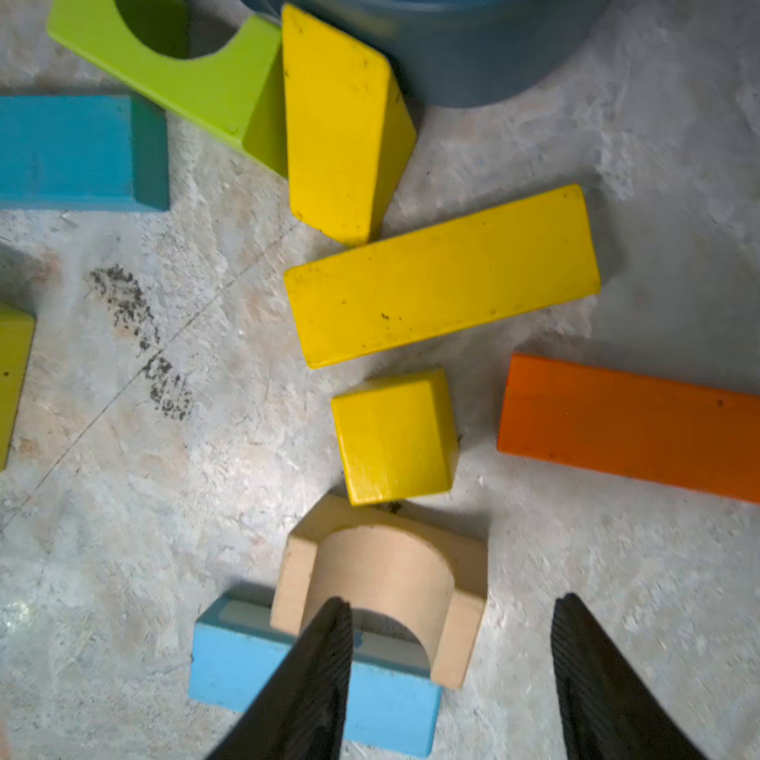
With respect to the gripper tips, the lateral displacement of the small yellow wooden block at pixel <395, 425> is 1.2 centimetres to the left.
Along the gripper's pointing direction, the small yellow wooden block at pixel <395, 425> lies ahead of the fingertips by 3.6 centimetres.
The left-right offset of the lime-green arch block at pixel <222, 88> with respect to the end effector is 5.7 centimetres to the left.
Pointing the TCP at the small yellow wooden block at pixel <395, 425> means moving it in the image up.
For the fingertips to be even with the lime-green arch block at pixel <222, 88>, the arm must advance 6.7 centimetres.
